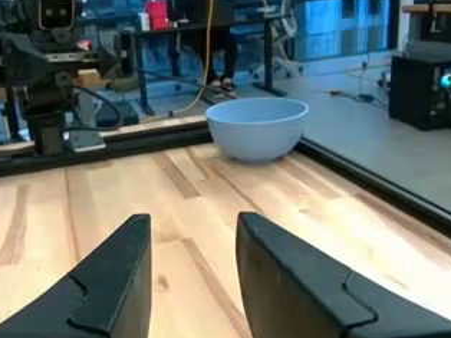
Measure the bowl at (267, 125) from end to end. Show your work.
Real size ≈ 12.8 cm
Edge pixels: (210, 130), (302, 130)
Size in the image = 302 − 210 = 92 px
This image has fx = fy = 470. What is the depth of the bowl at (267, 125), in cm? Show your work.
Depth = focal length × real size / size in the image = 470 × 12.8 / 92 = 65.4 cm
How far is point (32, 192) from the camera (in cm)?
66.3
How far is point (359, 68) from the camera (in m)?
4.912
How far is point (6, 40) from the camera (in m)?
0.521
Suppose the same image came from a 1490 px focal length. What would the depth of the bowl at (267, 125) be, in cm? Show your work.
Depth = focal length × real size / size in the image = 1490 × 12.8 / 92 = 207.3 cm
